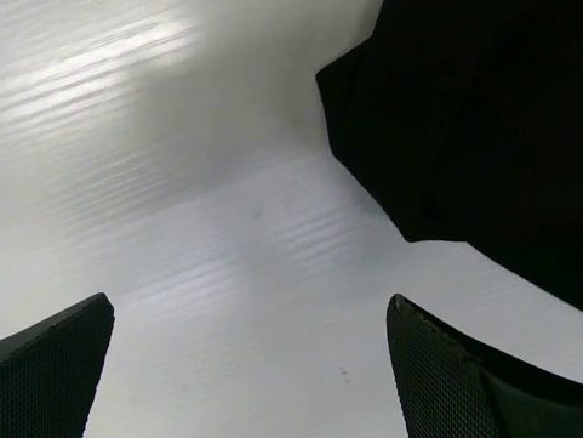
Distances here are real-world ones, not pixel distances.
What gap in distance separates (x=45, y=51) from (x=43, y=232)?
0.247ft

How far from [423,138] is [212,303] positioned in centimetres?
12.1

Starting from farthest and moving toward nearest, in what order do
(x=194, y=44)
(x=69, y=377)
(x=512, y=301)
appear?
(x=512, y=301) → (x=194, y=44) → (x=69, y=377)

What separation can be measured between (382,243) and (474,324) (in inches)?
2.89

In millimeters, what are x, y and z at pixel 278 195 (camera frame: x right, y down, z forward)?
(-6, -10, 210)

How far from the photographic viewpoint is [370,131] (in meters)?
0.198

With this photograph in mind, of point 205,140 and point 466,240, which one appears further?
point 466,240

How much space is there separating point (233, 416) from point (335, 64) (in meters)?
0.187

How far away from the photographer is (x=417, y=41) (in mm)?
186

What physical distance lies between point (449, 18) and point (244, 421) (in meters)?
0.218

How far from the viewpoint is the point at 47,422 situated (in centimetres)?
10.0

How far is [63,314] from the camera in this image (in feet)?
0.396

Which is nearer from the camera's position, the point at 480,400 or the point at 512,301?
the point at 480,400

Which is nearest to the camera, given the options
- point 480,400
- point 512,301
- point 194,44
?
point 480,400

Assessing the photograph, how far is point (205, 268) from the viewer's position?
0.219m

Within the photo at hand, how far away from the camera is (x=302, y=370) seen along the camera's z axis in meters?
0.249

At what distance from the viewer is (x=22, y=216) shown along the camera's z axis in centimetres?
19.9

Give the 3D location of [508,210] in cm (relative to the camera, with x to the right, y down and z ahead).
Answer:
(9.8, -0.4, 22.0)

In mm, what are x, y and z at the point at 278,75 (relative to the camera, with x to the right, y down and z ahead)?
(-5, -56, 192)

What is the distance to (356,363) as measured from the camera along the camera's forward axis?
25.1 cm

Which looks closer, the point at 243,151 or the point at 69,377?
the point at 69,377

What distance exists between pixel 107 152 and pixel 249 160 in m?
0.059

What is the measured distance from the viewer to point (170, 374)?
23.9 centimetres
